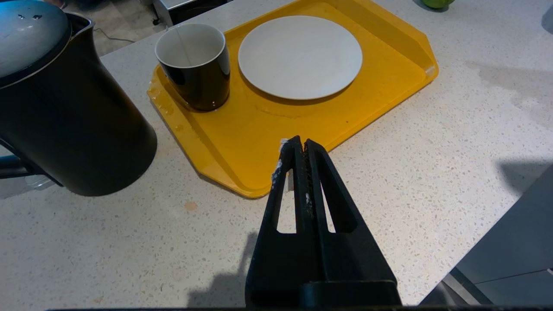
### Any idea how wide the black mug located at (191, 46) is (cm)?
approx. 8.6 cm

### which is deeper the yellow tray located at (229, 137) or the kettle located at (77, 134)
the yellow tray

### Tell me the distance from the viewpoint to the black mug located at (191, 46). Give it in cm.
approx. 40.0 cm

